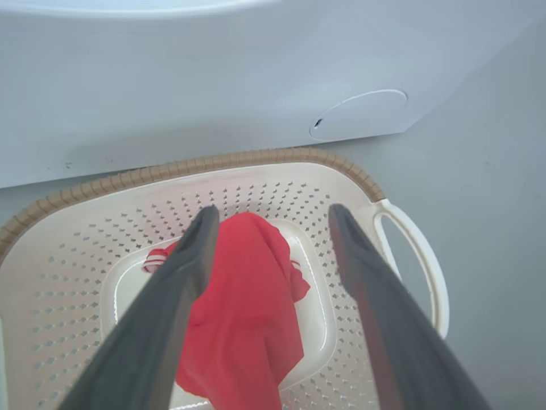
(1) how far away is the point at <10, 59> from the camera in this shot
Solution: ~16 centimetres.
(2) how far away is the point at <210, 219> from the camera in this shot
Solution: ~10 centimetres.
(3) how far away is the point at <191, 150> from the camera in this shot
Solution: ~31 centimetres.
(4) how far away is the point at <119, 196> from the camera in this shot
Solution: ~22 centimetres.
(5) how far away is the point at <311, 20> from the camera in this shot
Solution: ~17 centimetres.
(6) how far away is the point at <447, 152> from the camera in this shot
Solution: ~44 centimetres.
